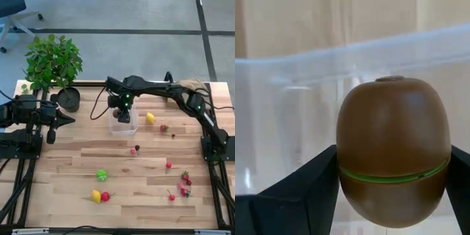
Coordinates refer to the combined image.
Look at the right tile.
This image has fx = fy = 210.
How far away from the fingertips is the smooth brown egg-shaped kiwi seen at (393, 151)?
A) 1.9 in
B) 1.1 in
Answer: B
